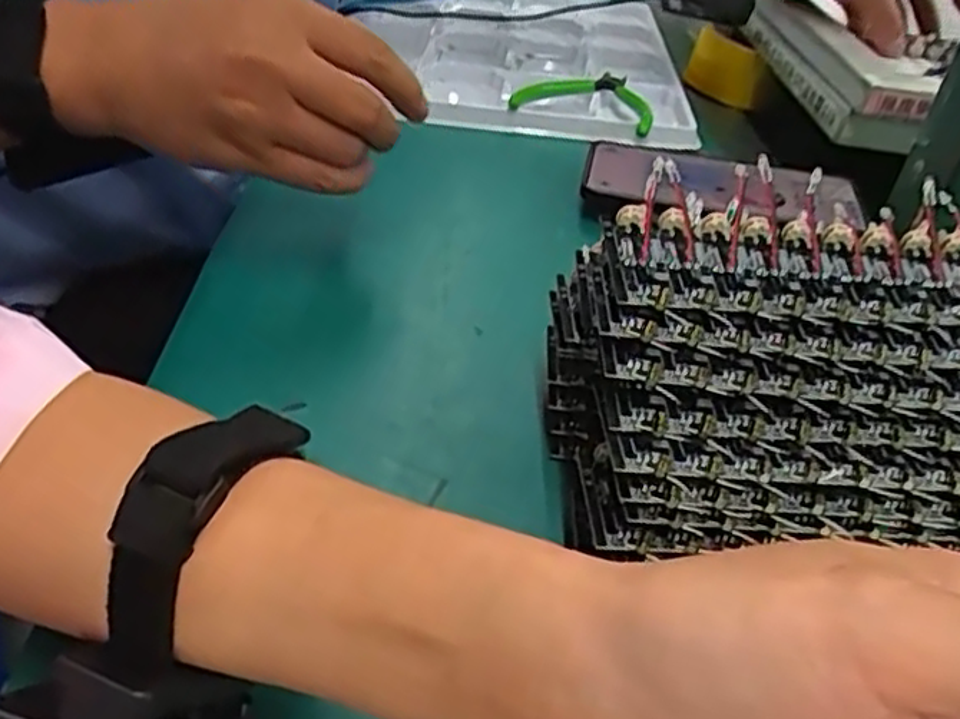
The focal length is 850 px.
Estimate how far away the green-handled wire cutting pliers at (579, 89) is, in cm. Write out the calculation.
Edge pixels: (512, 92), (653, 121)
Actual span parallel to the image plane ≈ 10.4 cm
Apparent span = √((653 - 512)² + (121 - 92)²) = 144 px
Depth = focal length · actual span / apparent span = 850 · 10.4 / 144 = 61.4 cm
